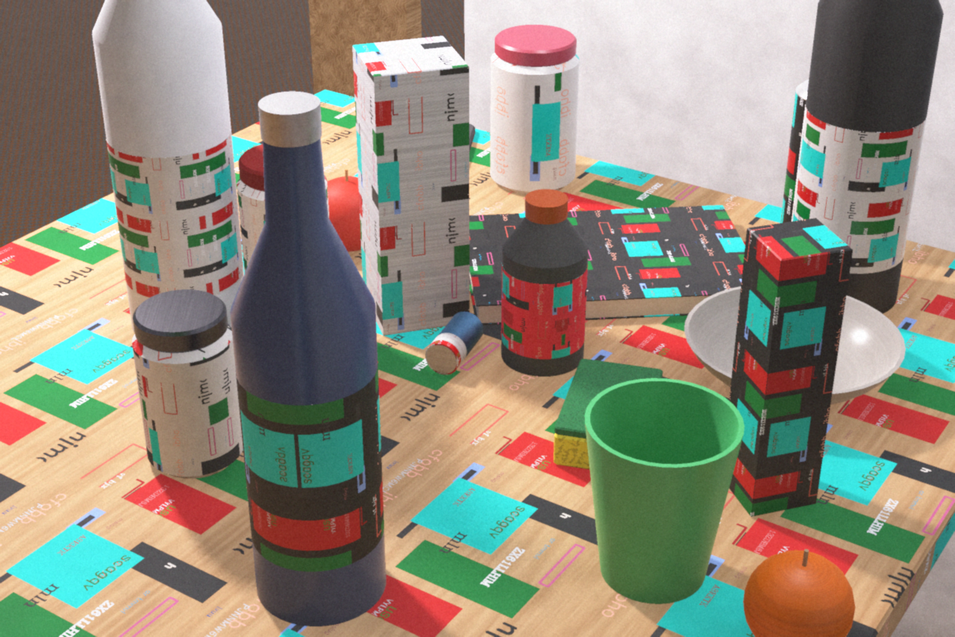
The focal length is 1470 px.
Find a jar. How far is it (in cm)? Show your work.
Position in the image: (186, 383)
Edge pixels: (177, 290), (195, 477)
Size in the image = sqrt((195 - 177)**2 + (477 - 290)**2) = 188 px
Physical size ~ 12.1 cm
Depth = focal length * physical size / size in the image = 1470 * 12.1 / 188 = 94.6 cm
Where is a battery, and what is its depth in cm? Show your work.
Position in the image: (454, 343)
Edge pixels: (440, 331), (468, 354)
Size in the image = sqrt((468 - 440)**2 + (354 - 331)**2) = 36 px
Physical size ~ 2.6 cm
Depth = focal length * physical size / size in the image = 1470 * 2.6 / 36 = 106.2 cm
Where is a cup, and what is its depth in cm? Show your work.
Position in the image: (657, 500)
Edge pixels: (618, 593), (676, 380)
Size in the image = sqrt((676 - 618)**2 + (593 - 380)**2) = 221 px
Physical size ~ 12.8 cm
Depth = focal length * physical size / size in the image = 1470 * 12.8 / 221 = 85.1 cm
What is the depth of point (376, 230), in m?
1.077
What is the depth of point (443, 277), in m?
1.102
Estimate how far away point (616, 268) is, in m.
1.168
